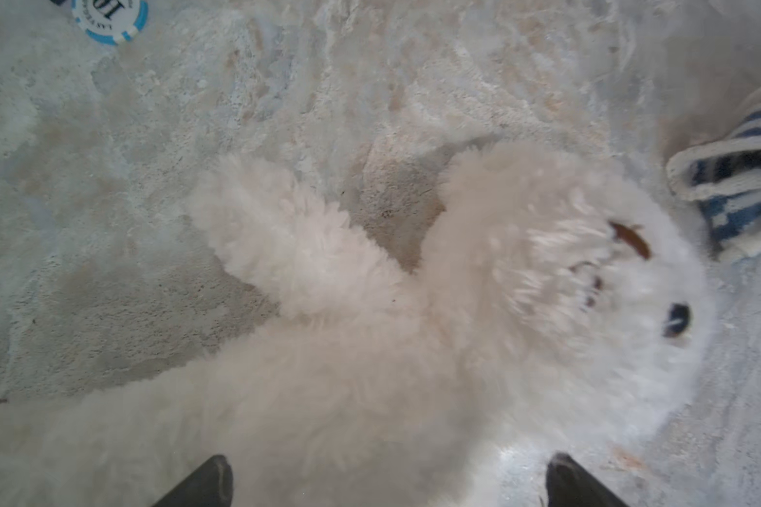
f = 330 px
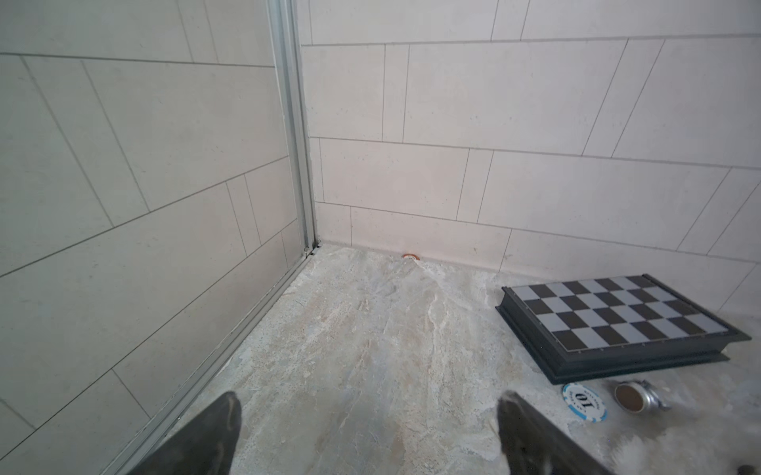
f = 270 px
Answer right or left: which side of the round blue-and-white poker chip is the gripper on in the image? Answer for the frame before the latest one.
right
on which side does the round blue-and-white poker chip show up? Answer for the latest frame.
right
